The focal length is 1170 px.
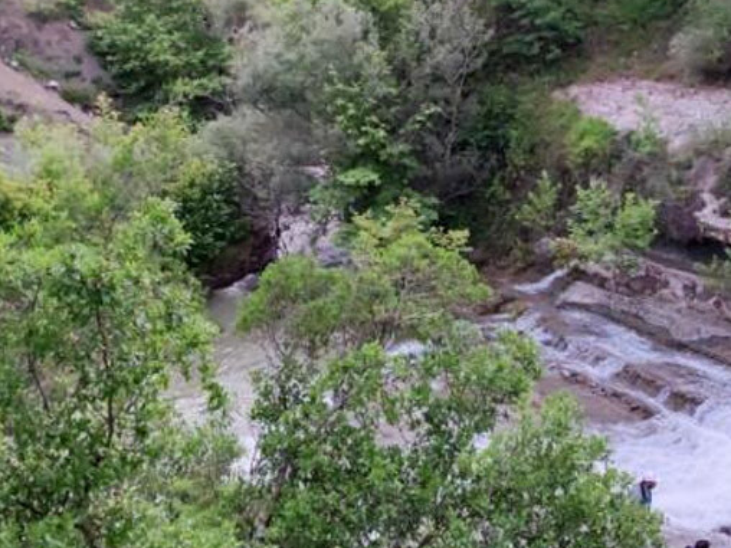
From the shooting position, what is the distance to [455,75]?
85.1 feet

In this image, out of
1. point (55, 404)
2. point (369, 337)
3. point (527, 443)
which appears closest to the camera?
point (55, 404)

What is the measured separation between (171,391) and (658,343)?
8221 mm

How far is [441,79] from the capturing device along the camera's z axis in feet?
85.7

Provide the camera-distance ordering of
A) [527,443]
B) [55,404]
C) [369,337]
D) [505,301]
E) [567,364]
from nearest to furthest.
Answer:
[55,404] → [527,443] → [369,337] → [567,364] → [505,301]

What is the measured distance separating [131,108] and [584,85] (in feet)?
50.1

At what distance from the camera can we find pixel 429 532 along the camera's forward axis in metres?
7.88

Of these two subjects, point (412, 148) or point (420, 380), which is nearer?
point (420, 380)

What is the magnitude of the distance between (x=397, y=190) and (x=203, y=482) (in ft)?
56.4

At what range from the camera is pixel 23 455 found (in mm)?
6304

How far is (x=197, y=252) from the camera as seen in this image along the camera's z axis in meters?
26.5

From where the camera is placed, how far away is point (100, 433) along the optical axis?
6465mm

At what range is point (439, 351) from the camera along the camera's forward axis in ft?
27.3

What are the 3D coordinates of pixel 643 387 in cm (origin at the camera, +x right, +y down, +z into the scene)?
(438, 179, 1812)

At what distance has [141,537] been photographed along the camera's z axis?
6184mm

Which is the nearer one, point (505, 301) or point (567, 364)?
point (567, 364)

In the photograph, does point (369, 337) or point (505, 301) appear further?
point (505, 301)

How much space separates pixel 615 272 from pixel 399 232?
511 cm

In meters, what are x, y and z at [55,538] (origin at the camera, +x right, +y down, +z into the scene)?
(-1.58, 1.36, 5.95)

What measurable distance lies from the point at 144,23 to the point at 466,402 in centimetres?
3091

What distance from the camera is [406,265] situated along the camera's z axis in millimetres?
9700

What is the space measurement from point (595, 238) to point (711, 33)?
6282 millimetres

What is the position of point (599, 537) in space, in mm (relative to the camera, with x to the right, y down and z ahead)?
(1574, 1772, 7706)
